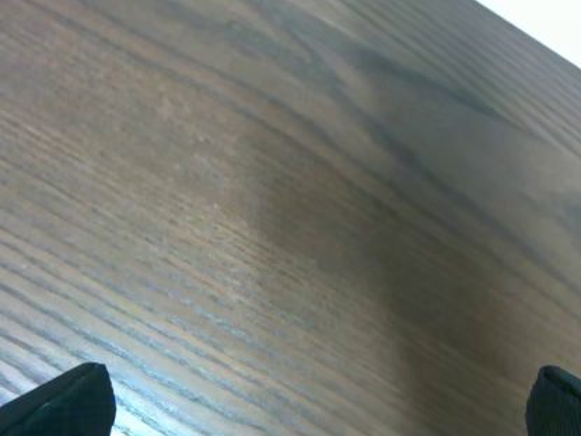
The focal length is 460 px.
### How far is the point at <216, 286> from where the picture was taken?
Approx. 24.1 cm.

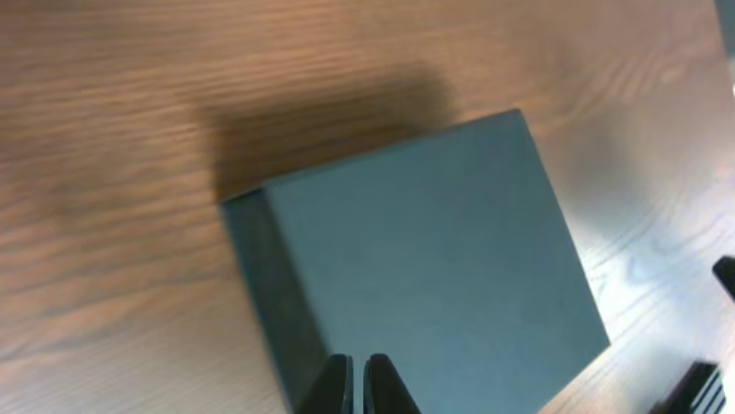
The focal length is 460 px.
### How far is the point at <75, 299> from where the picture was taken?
Approx. 23.5 cm.

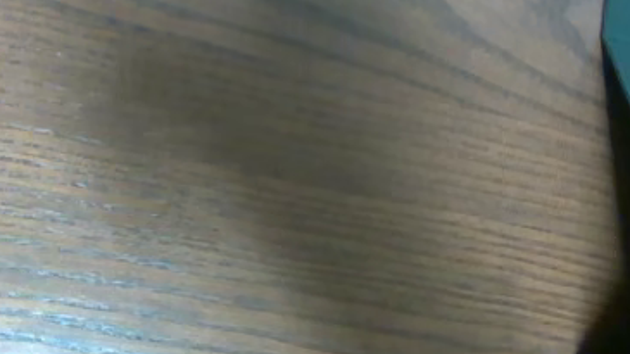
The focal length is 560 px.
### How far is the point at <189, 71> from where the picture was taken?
Approx. 23.0 cm.

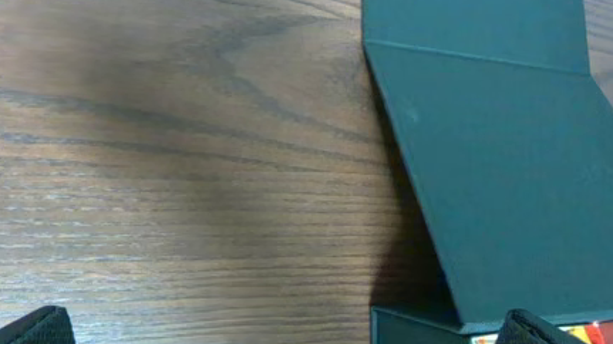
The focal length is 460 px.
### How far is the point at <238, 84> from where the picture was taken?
Approx. 26.4 cm.

